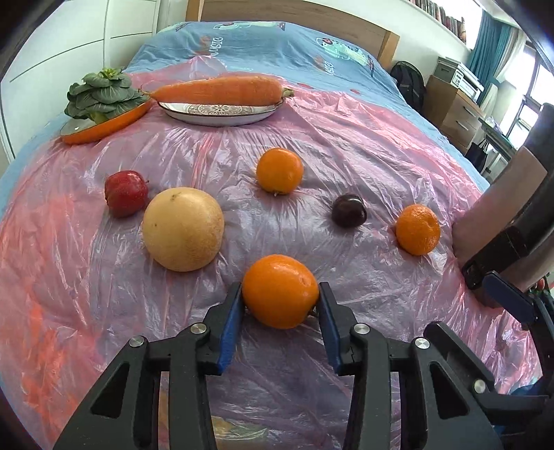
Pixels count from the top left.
**Question:** The carrot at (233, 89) is where the orange at (279, 288) needs to go. Does it have to move closer to the camera or farther from the camera?
**Answer:** farther

**Question:** I'm curious, is the orange at (279, 288) narrower than 0.017 m? Write 1 for yes and 0 for no.
**Answer:** 0

**Question:** Assuming the carrot stays put, should the orange at (279, 288) be carried down or up in the picture to reach it?
**Answer:** up

